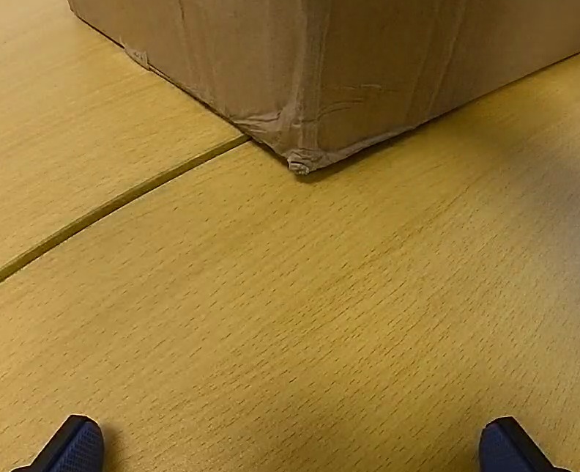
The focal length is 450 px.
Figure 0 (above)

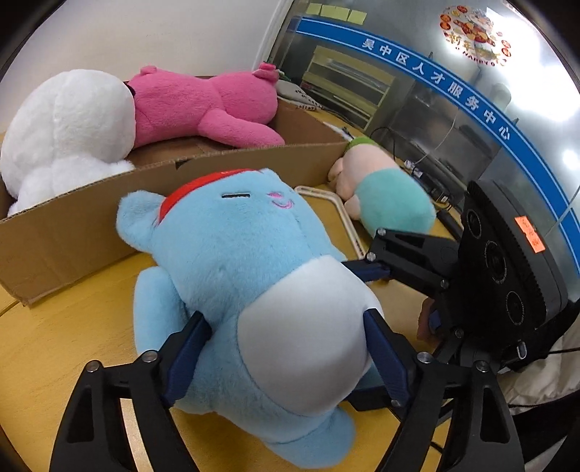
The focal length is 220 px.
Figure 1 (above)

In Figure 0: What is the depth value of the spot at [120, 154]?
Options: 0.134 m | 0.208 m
0.208 m
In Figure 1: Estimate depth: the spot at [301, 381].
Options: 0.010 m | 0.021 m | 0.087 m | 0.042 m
0.087 m
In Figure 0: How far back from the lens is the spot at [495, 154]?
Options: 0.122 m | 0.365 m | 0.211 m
0.211 m
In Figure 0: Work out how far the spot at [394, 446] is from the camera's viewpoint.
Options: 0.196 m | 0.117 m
0.117 m
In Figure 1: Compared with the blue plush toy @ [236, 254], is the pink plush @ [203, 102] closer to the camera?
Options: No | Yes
No
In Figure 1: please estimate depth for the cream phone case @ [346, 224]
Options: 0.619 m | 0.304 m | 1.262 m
0.304 m
